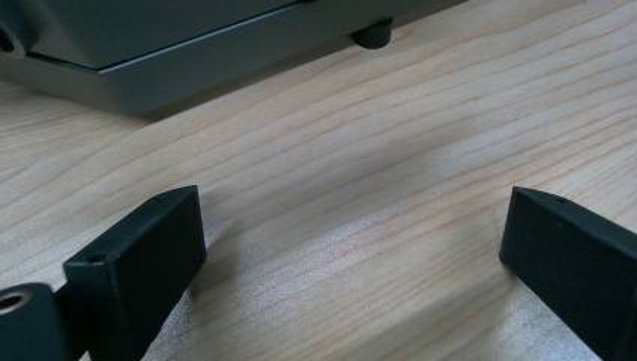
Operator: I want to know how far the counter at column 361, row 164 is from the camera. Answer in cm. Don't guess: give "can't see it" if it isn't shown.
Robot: 11
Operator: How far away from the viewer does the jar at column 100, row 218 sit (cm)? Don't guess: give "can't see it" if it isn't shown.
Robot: can't see it
